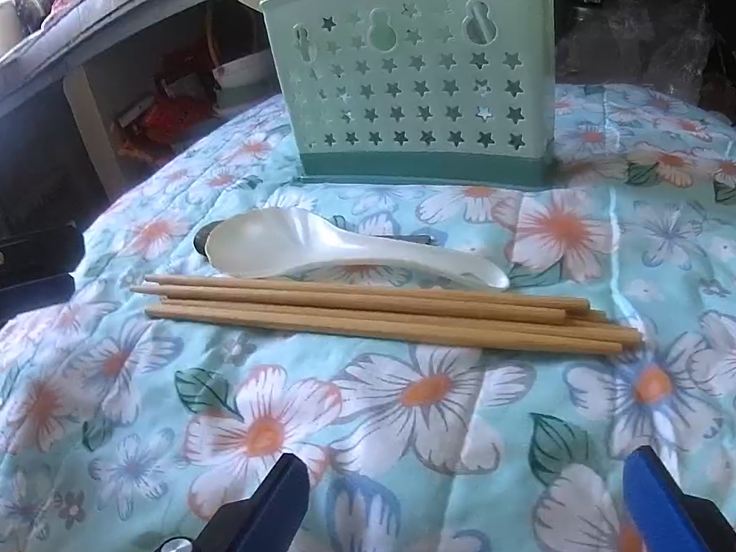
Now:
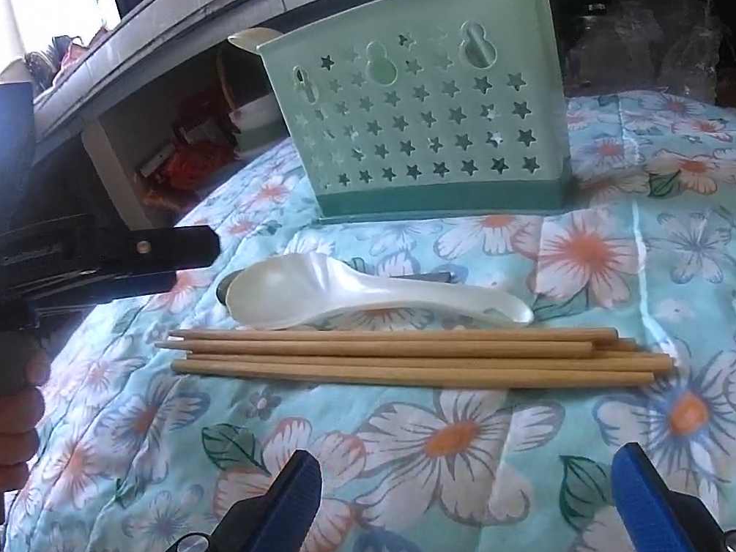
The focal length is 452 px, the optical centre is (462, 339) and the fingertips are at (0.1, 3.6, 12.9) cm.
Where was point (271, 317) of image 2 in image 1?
[249, 267]
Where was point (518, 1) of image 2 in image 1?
out of view
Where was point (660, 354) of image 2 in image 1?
[628, 328]
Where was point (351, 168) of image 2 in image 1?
[339, 129]
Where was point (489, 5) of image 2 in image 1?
out of view
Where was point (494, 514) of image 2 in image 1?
[466, 464]
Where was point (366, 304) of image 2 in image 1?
[346, 259]
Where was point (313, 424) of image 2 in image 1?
[288, 371]
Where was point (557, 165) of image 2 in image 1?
[541, 145]
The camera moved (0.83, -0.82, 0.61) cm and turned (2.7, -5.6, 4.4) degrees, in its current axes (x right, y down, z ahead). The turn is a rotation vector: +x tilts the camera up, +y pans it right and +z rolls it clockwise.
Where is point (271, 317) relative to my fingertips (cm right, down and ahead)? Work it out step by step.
Match in image 1: (249, 267)
Lens distortion: too large to triangulate
Estimated depth ≈ 22.3 cm
Right of the camera ≈ -10.1 cm
Down from the camera ≈ -1.1 cm
Offset = (right, down, depth) − fingertips = (-10.1, -1.1, 22.3) − (0.1, 3.6, 12.9) = (-10.2, -4.7, 9.4) cm
Would closing now pinch that exact spot? no
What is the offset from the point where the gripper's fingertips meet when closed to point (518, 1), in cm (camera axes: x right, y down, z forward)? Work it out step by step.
Match in image 1: out of view, so can't triangulate
Estimated depth ≈ 17.0 cm
Right of the camera ≈ 2.7 cm
Down from the camera ≈ -16.2 cm
Offset = (right, down, depth) − fingertips = (2.7, -16.2, 17.0) − (0.1, 3.6, 12.9) = (2.6, -19.8, 4.1) cm
Would closing now pinch that exact spot? no
